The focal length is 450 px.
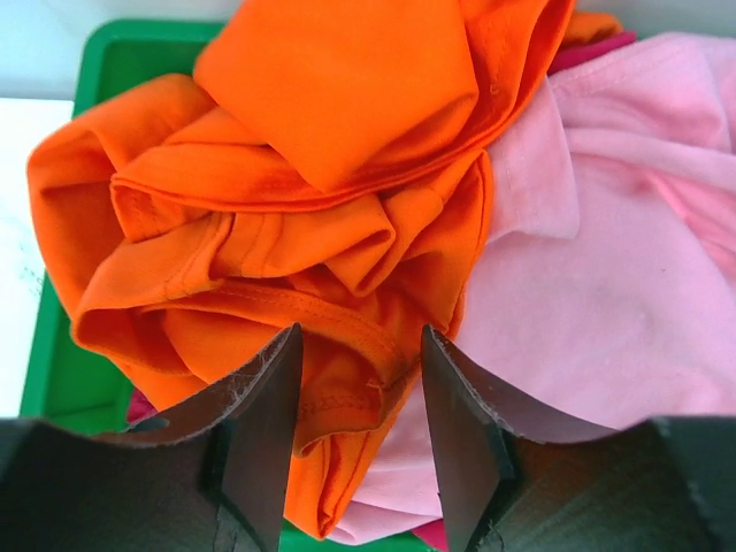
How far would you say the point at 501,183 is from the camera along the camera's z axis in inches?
6.32

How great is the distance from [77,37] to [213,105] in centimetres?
8.7

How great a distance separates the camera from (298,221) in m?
0.176

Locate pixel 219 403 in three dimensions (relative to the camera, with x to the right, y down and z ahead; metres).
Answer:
(-0.028, 0.024, 0.086)

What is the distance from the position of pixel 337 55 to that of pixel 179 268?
0.291 feet

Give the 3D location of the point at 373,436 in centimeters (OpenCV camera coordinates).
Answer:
(0.3, 5.8, 16.4)

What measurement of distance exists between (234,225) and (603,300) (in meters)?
0.143

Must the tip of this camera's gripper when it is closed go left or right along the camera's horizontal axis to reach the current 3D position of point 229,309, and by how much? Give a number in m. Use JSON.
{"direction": "left", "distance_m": 0.045}

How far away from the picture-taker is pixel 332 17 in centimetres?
14.6

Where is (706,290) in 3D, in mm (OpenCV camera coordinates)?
(128, 5, 167)

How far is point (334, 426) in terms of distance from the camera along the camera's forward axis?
0.139 meters

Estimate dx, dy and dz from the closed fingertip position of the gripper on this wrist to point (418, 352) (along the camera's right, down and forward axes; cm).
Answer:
(2.0, 0.5, 0.6)

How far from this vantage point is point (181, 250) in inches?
6.79

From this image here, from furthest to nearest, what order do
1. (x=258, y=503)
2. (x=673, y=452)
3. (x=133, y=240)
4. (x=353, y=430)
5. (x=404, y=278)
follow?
(x=133, y=240) → (x=404, y=278) → (x=353, y=430) → (x=258, y=503) → (x=673, y=452)

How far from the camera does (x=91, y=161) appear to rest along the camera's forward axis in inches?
7.85

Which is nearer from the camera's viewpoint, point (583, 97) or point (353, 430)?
point (353, 430)

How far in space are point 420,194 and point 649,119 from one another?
0.102 metres

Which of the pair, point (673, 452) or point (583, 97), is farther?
point (583, 97)

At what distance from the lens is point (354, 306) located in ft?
0.509

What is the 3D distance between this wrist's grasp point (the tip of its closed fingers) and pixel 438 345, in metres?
0.033

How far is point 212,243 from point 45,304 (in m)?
0.105

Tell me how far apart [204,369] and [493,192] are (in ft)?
0.390

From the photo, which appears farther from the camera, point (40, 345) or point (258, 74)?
point (40, 345)

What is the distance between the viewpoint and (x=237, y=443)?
2.92 inches

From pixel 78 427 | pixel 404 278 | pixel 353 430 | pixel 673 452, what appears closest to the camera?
pixel 673 452

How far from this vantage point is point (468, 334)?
16.8 cm

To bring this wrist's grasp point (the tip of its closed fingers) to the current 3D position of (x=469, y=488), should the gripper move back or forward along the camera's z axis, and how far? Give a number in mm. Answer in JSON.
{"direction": "back", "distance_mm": 69}
